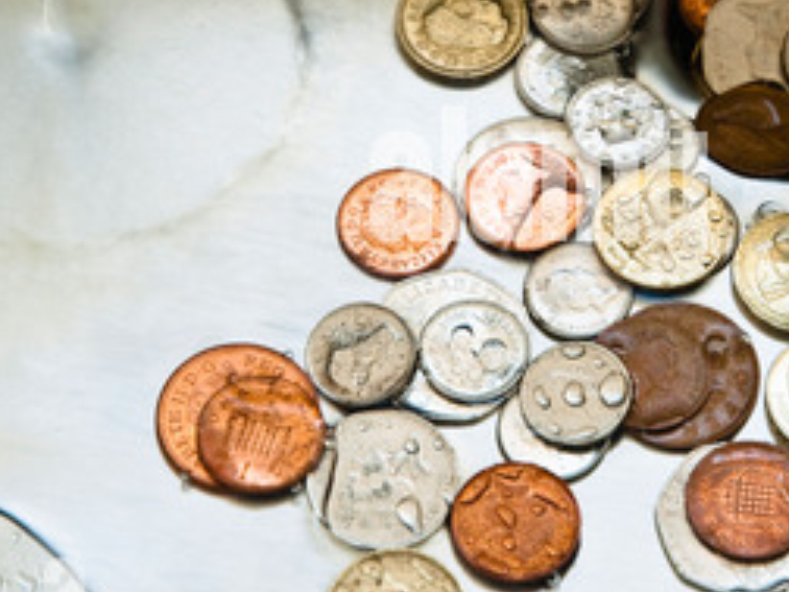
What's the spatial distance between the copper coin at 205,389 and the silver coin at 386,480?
approx 3.3 centimetres
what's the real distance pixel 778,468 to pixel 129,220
Close to 11.5 centimetres.
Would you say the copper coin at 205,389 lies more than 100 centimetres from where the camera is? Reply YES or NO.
NO.
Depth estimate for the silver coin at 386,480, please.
It's roughly 40.9 centimetres from the lens.
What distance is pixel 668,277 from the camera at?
42.3 centimetres.
